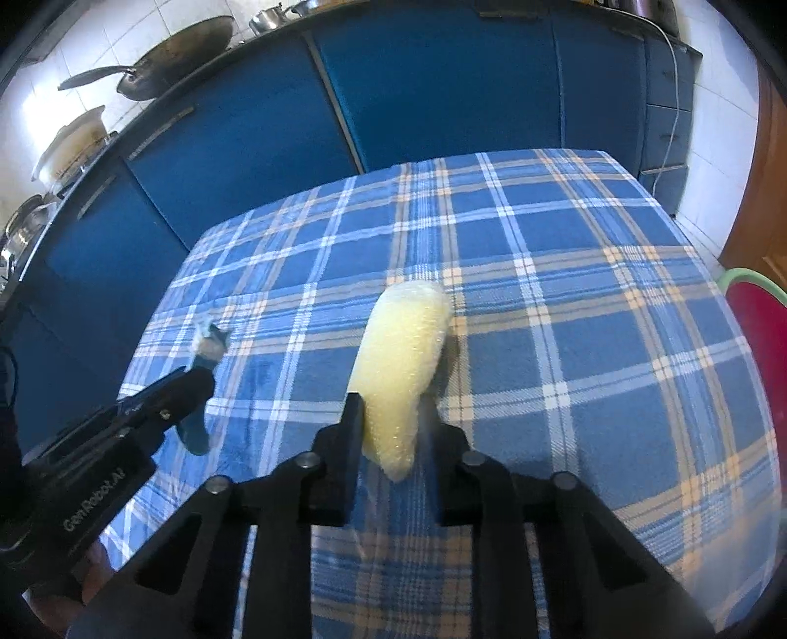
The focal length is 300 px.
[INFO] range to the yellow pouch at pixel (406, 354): 12.3 cm
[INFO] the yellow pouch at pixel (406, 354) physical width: 3.4 cm
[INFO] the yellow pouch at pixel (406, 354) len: 8.2 cm
